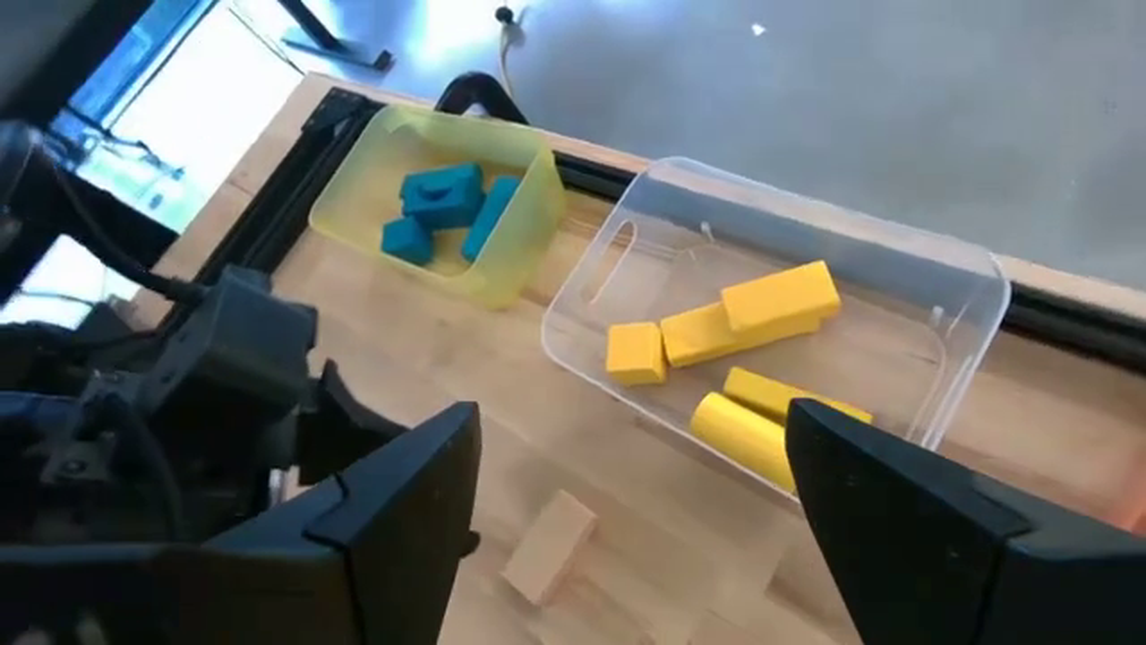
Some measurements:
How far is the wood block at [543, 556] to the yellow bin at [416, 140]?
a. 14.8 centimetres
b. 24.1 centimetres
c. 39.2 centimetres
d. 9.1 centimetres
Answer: c
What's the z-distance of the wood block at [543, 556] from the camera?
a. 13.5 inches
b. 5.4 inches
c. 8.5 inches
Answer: a
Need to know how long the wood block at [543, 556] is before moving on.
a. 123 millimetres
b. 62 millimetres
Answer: b
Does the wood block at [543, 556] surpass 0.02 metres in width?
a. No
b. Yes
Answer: b
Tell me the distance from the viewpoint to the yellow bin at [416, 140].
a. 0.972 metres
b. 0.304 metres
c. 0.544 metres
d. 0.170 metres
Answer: c
